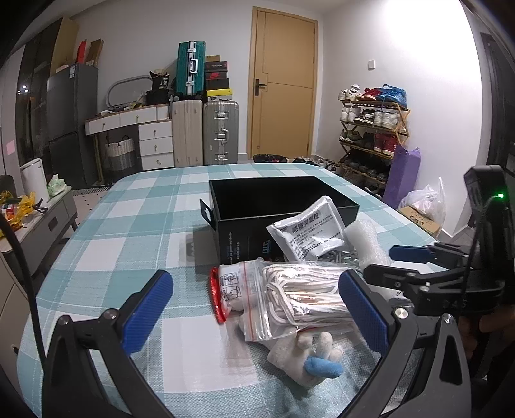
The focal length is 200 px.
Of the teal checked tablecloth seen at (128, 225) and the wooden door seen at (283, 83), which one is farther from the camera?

The wooden door.

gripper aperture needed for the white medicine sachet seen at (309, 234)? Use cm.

Around 4.9 cm.

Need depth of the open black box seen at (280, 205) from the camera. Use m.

Around 0.327 m.

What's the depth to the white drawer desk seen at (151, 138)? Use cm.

Around 164.0 cm.

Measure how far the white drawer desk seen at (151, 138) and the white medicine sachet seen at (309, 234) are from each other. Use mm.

Around 1956 mm.

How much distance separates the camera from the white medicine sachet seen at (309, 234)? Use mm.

Around 201 mm.

